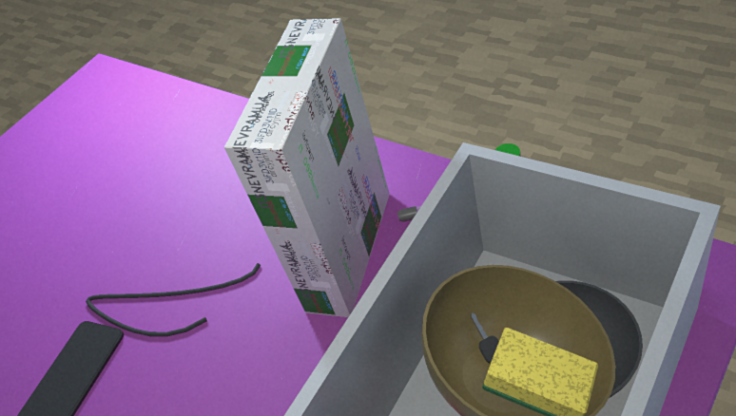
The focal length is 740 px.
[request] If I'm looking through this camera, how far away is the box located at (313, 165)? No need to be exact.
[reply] 29 inches.
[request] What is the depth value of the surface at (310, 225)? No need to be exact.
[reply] 30 inches.
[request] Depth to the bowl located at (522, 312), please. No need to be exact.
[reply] 30 inches.
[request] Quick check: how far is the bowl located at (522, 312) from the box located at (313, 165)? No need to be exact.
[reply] 10 inches.
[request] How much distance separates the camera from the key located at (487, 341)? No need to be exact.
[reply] 29 inches.
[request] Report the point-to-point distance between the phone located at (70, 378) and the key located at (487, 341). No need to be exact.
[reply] 20 inches.
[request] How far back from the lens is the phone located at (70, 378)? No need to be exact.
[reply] 35 inches.
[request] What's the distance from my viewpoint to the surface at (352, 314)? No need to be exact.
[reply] 27 inches.
